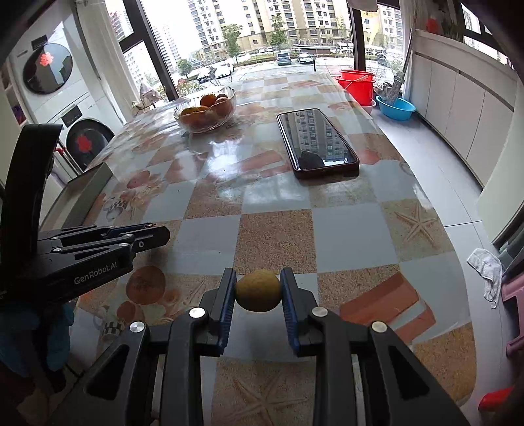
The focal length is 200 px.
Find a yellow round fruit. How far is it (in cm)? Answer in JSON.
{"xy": [259, 290], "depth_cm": 10.1}
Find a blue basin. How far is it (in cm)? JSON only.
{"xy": [395, 107], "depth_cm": 119.8}
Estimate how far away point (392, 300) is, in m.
0.110
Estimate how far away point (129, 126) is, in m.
0.591
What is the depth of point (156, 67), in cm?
125.3
